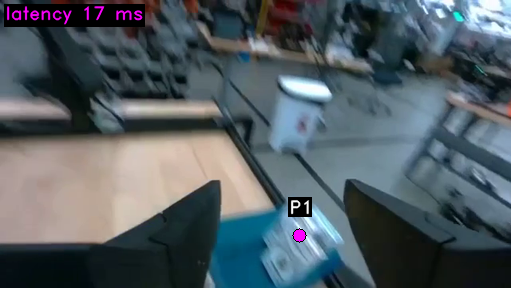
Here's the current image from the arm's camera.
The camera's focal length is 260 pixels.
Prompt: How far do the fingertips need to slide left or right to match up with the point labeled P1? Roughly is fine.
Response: 5 cm to the right.

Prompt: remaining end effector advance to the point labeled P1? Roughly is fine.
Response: 22 cm.

